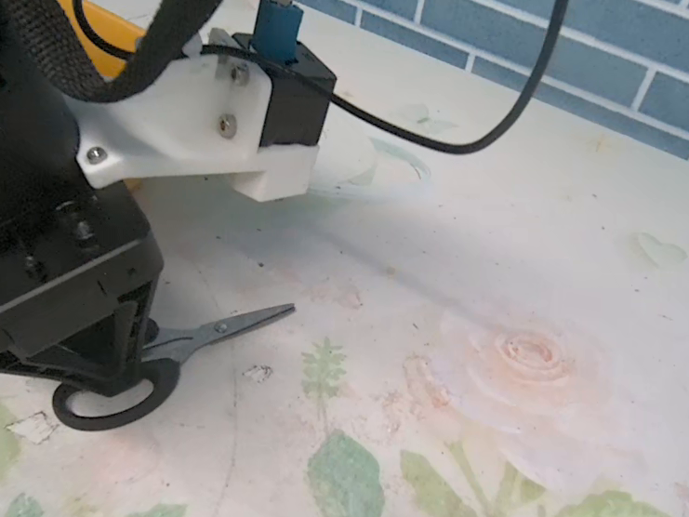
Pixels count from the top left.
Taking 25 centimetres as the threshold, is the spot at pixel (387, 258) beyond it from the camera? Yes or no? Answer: Yes
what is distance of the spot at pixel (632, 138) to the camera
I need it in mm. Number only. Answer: 582
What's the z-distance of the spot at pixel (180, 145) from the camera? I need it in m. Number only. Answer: 0.202
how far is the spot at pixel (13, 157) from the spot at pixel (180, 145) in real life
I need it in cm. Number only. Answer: 4.9
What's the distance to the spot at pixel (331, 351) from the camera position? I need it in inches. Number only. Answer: 12.1
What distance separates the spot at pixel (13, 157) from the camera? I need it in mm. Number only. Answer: 171
